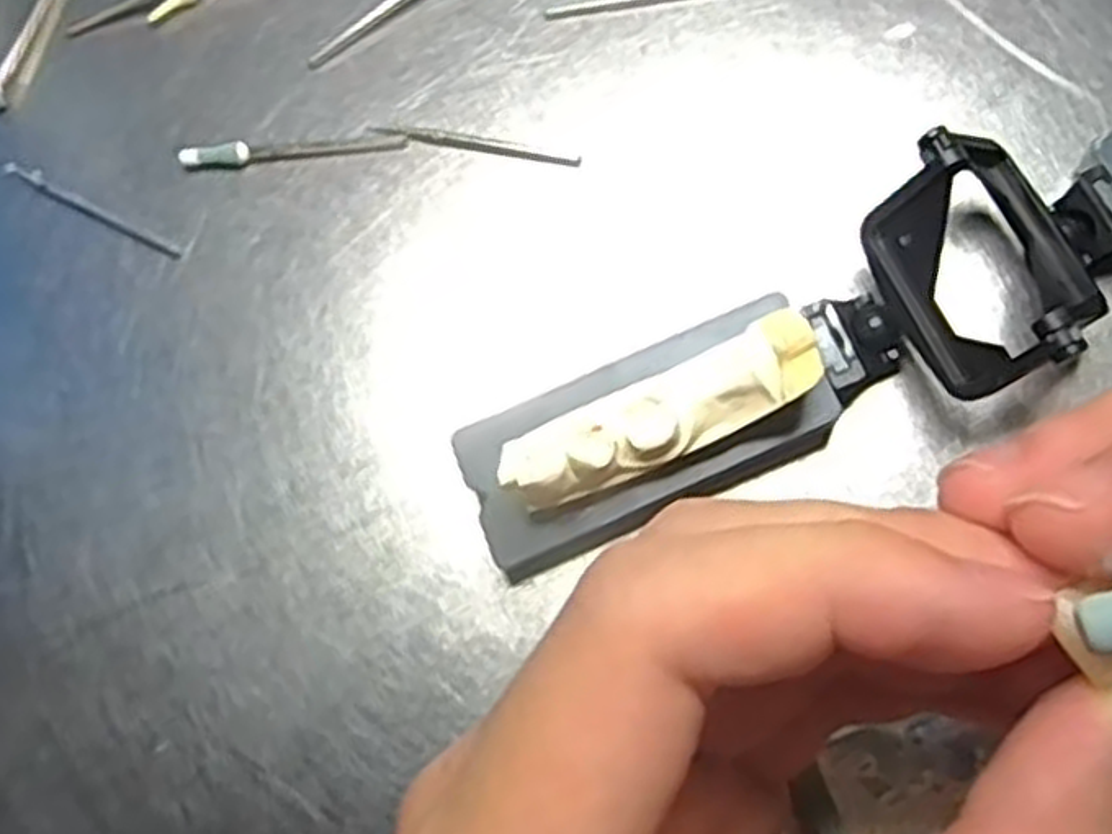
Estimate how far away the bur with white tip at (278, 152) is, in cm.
21.6
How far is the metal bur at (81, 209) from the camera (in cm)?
21.3
